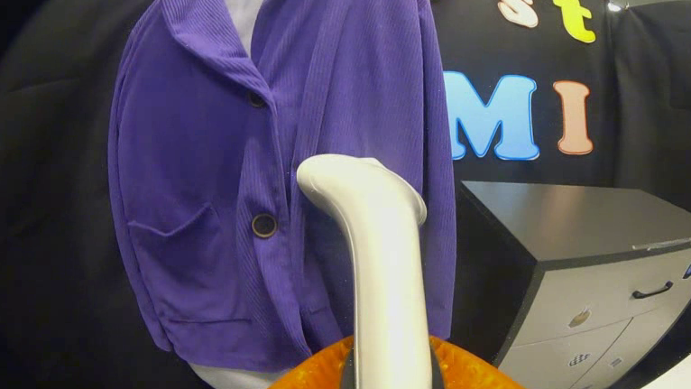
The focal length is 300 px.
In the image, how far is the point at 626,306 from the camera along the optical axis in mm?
255

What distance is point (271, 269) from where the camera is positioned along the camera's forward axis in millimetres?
241

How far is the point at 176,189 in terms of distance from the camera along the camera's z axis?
0.855 feet

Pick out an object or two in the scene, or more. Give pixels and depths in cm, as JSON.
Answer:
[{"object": "white garment steamer", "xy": [387, 299], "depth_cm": 11.1}, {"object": "drawer cabinet", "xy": [600, 282], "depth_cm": 23.9}, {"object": "purple jacket", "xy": [256, 173], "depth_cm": 24.3}]

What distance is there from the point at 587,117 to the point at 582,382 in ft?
3.093

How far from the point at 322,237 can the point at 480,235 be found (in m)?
0.251

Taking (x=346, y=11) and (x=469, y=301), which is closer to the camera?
(x=346, y=11)

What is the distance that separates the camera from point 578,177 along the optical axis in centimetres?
77.7

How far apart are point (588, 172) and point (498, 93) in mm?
468

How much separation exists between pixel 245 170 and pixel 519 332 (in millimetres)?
361

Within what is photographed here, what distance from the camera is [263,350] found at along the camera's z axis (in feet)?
0.909

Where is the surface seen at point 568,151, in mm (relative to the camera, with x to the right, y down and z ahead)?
(724, -181, 763)

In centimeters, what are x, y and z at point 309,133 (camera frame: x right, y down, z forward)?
(-3.0, -5.8, 23.8)

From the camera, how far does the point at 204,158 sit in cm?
25.3

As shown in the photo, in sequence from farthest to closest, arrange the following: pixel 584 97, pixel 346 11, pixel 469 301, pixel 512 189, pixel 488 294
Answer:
pixel 584 97 → pixel 512 189 → pixel 469 301 → pixel 488 294 → pixel 346 11

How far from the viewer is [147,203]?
26.4 cm

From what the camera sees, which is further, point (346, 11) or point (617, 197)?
point (617, 197)

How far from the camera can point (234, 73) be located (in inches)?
8.59
